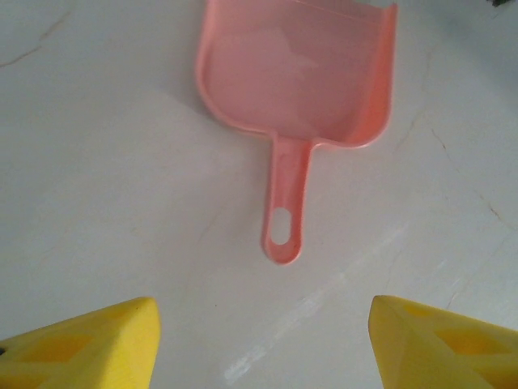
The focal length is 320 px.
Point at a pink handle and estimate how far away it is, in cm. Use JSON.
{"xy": [292, 153], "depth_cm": 21.7}
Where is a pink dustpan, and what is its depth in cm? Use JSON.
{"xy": [295, 72], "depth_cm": 23.6}
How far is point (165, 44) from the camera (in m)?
0.218
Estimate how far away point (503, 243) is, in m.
0.275
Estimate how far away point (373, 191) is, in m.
0.250
